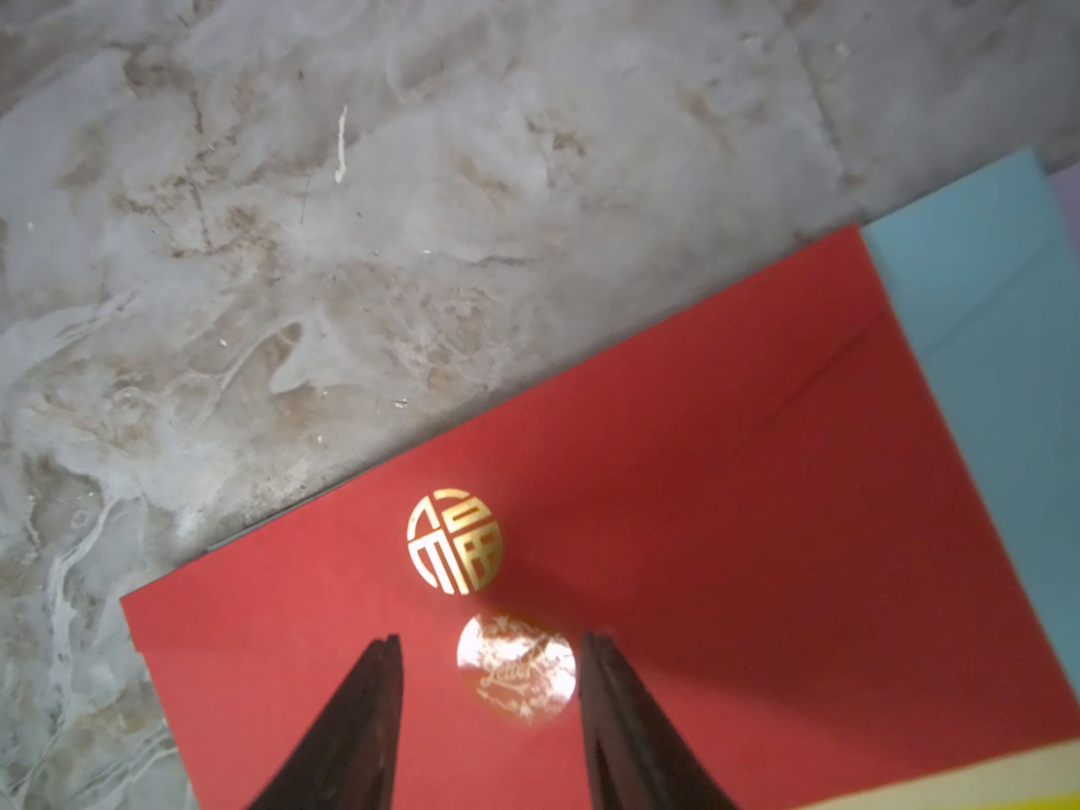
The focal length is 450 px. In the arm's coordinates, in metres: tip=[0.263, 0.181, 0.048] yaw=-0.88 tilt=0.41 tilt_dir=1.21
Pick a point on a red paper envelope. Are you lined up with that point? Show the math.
Red paper envelope: at (719, 499)
Where the gripper would land: (511, 604)
Gap right in the image ≈ 0.048 m
Gap up in the image ≈ 0.029 m
Image right, in the arm's axes = (cos(yaw), sin(yaw)) = (cos(-0.88), sin(-0.88)) = (0.637, -0.771)
Image up, in the arm's axes = (-sin(yaw), cos(yaw)) = (0.771, 0.637)
Move = gap right × image right + gap up × image up = 0.048 × (0.637, -0.771) + 0.029 × (0.771, 0.637) = (0.053, -0.019) m
New position = tip + move = (0.263, 0.181) + (0.053, -0.019) = (0.316, 0.162) m
Length of the move = √(0.053² + (-0.019)²) = 0.056 m
Lined up (within 0.02 m)? 0.056 ≥ 0.02, so no
